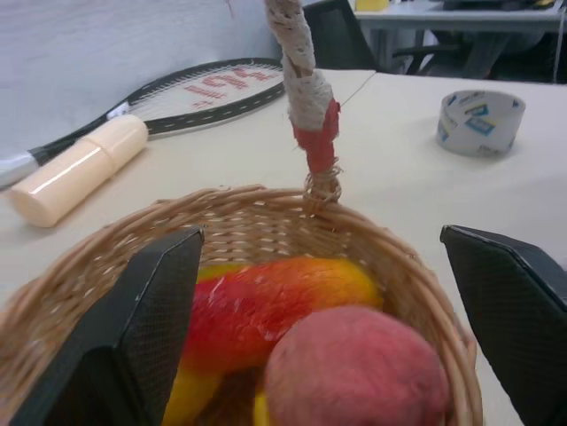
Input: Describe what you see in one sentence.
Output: Between my black gripper fingers is a wicker basket holding red and yellow fruit, on a pale table with a racket, a peach-coloured cylindrical container and a roll of tape behind it.
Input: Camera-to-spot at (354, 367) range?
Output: Roughly 4.2 inches.
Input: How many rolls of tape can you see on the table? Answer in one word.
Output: One
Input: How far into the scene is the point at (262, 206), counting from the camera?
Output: Roughly 8.3 inches.
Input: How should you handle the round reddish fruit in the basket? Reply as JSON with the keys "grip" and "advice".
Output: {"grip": "gentle", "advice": "Close your fingers around its sides without squeezing hard, then lift it straight up clear of the basket's rim and handle."}
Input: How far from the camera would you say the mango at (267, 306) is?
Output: Roughly 6.2 inches.
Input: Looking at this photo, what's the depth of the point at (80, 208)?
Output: Roughly 15.8 inches.
